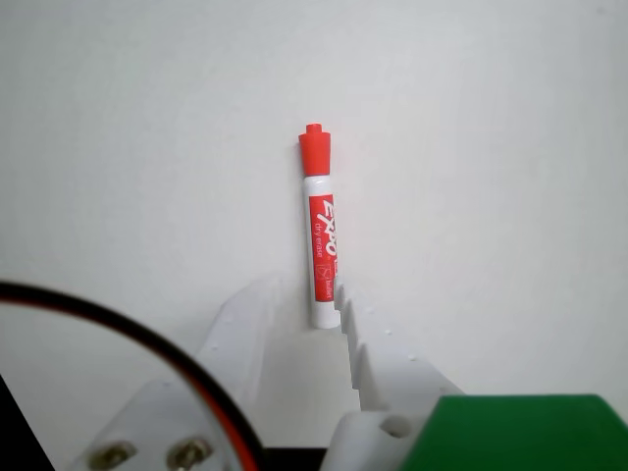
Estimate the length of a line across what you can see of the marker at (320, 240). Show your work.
Real span: about 11.4 cm
Edge pixels: (314, 123), (325, 328)
Span in the image = sqrt((325 - 314)^2 + (328 - 123)^2) = 205 px
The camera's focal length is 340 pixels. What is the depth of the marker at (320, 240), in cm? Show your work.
Distance from the camera = focal length * real span / span in the image = 340 * 11.4 / 205 = 18.9 cm
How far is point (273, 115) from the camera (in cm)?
19.5
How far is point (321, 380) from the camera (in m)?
0.22
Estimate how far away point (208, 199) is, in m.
0.21
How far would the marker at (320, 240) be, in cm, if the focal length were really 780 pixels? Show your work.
Distance from the camera = focal length * real span / span in the image = 780 * 11.4 / 205 = 43.4 cm
